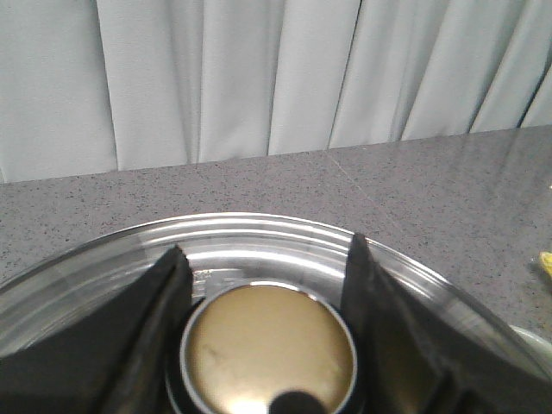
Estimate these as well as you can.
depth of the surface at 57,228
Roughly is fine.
around 41 centimeters
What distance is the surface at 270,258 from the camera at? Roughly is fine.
around 22 centimeters
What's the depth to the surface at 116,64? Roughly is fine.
around 42 centimeters
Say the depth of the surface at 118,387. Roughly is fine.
around 7 centimeters
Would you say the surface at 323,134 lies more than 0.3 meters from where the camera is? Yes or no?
yes
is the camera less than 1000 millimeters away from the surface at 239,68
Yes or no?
yes
